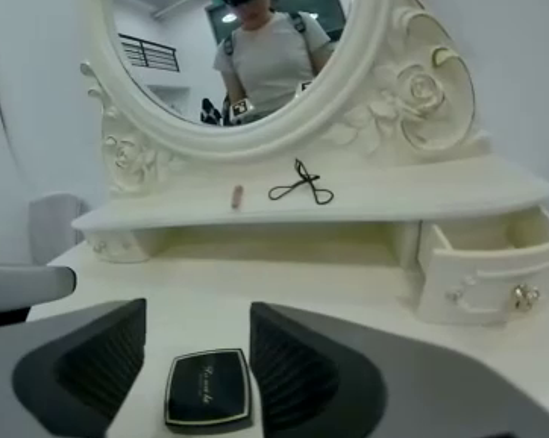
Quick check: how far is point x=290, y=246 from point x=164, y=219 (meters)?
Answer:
0.19 meters
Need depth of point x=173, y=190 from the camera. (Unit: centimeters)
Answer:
40 centimeters
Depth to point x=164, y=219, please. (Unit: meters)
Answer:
0.29 meters
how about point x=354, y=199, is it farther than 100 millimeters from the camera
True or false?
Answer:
true
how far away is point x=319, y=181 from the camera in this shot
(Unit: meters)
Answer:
0.32 meters
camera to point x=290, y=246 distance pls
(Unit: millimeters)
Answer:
358 millimeters
